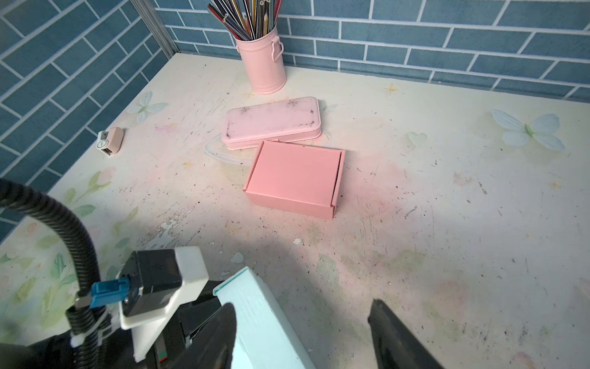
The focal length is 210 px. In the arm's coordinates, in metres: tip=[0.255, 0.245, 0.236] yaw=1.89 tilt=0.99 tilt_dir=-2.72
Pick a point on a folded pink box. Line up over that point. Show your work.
Folded pink box: pixel (293, 179)
Spot straight below the gripper: (324, 317)
Gap right in the image: about -0.035 m
Gap up in the image: about 0.184 m
Image right, in the arm's axes = (cos(yaw), sin(yaw)) = (cos(1.89), sin(1.89)) = (-0.314, 0.949)
Image up, in the arm's axes = (-sin(yaw), cos(yaw)) = (-0.949, -0.314)
Move = gap right * image right + gap up * image up = -0.035 * (-0.314, 0.949) + 0.184 * (-0.949, -0.314) = (-0.164, -0.091) m
Target = tip + move = (0.255, 0.245) + (-0.164, -0.091) = (0.091, 0.154) m
Length of the move = sqrt((-0.164)^2 + (-0.091)^2) = 0.188 m
Lined up already (within 0.02 m)? 0.188 >= 0.02, so no
